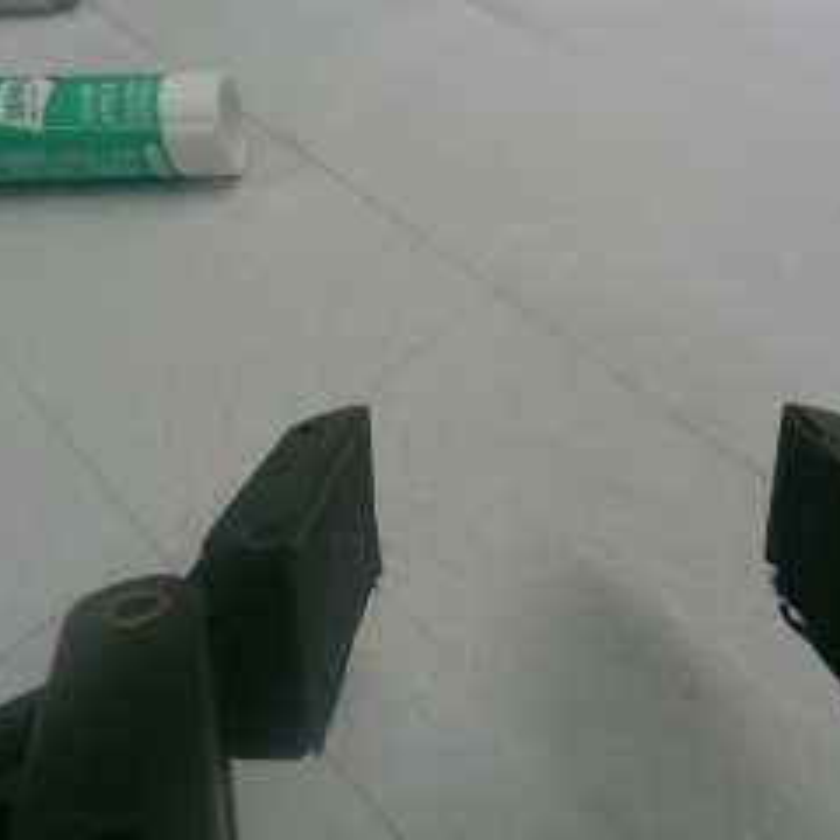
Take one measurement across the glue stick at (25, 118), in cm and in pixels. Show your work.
Physical span: about 2.3 cm
Opposite edges: (25, 79), (27, 181)
Span in the image = sqrt((27 - 25)^2 + (181 - 79)^2) = 102 px
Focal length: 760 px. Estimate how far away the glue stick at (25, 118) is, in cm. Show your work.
Depth = focal length * physical span / span in the image = 760 * 2.3 / 102 = 17.1 cm
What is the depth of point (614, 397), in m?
0.16
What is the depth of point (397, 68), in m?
0.23
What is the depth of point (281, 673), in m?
0.07
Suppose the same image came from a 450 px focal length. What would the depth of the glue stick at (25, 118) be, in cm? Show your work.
Depth = focal length * physical span / span in the image = 450 * 2.3 / 102 = 10.1 cm
